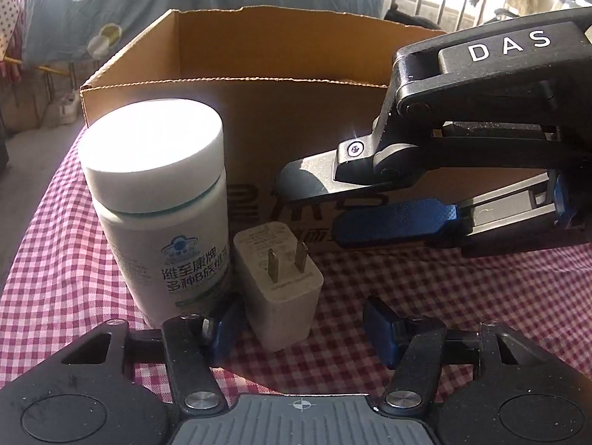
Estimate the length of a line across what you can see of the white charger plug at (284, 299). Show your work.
Physical size ≈ 5.6 cm
Endpoints: (267, 222), (295, 343)
Size in the image = √((295 - 267)² + (343 - 222)²) = 124 px
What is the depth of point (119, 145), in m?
0.091
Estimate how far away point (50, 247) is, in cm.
17.5
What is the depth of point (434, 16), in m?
1.403
